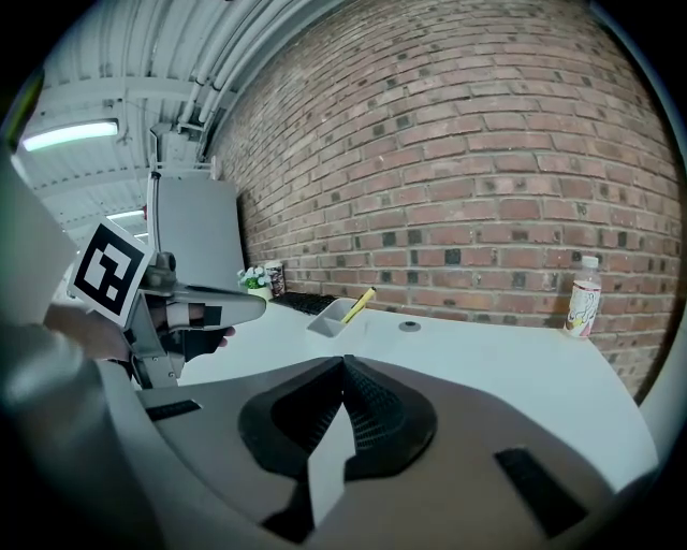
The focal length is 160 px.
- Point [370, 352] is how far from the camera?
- About 31.8cm.
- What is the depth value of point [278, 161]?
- About 67.6cm.
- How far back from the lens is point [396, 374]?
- About 8.0cm.
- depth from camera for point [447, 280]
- About 39.4cm.
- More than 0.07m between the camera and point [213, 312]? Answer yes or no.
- Yes.
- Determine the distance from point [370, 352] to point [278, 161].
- About 89.9cm.
